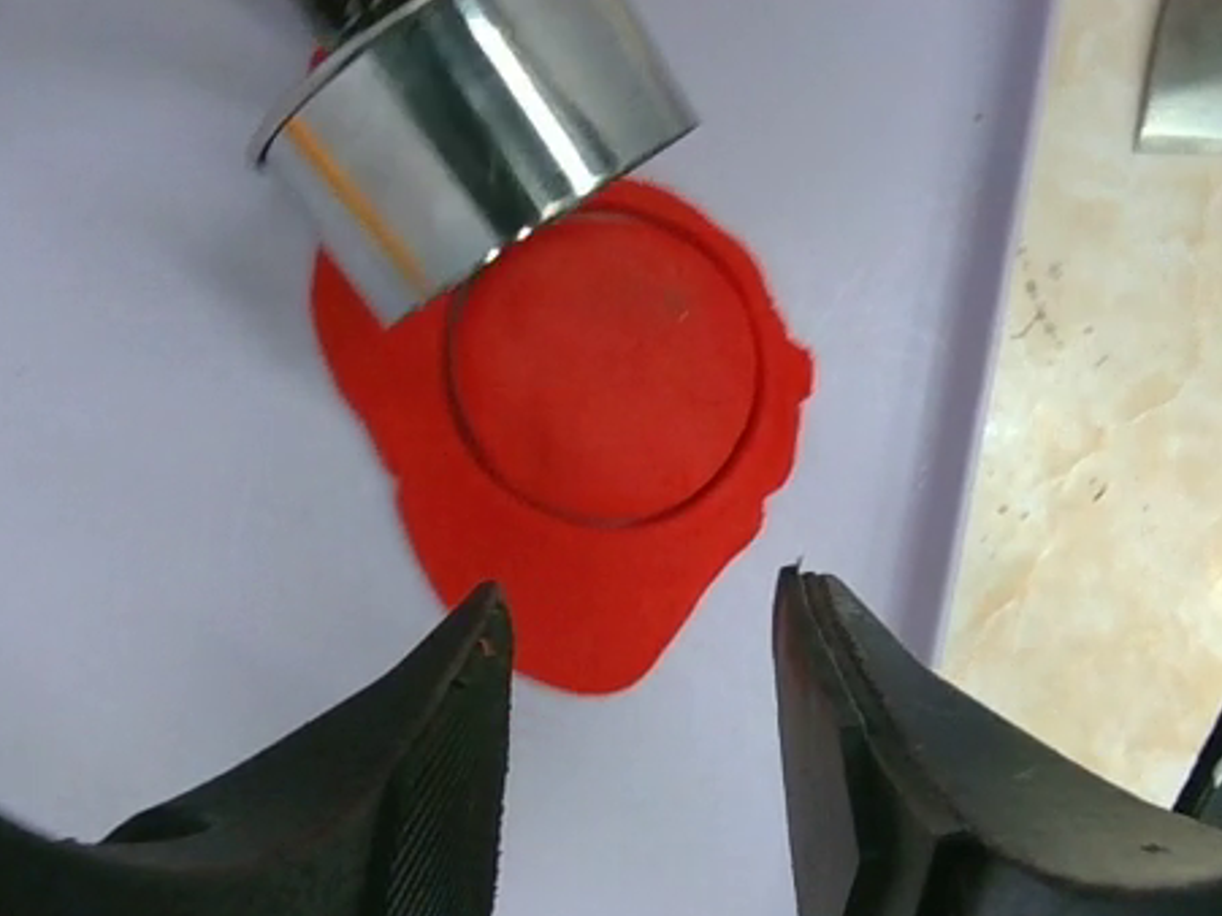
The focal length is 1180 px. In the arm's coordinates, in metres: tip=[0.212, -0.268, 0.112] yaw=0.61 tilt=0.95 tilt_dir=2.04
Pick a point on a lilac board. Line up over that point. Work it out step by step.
Lilac board: at (88, 581)
Going straight down, the gripper lands at: (571, 578)
Offset right in the image ≈ -0.093 m
Offset up in the image ≈ 0.000 m
Image right, in the arm's axes = (cos(yaw), sin(yaw)) = (cos(0.61), sin(0.61)) = (0.820, 0.573)
Image up, in the arm's axes = (-sin(yaw), cos(yaw)) = (-0.573, 0.820)
Move = offset right × image right + offset up × image up = -0.093 × (0.820, 0.573) + 0.000 × (-0.573, 0.820) = (-0.076, -0.053) m
New position = tip + move = (0.212, -0.268) + (-0.076, -0.053) = (0.136, -0.321) m
Distance to move = √((-0.076)² + (-0.053)²) = 0.093 m
Lined up before the move (within 0.02 m)? 0.093 ≥ 0.02, so no
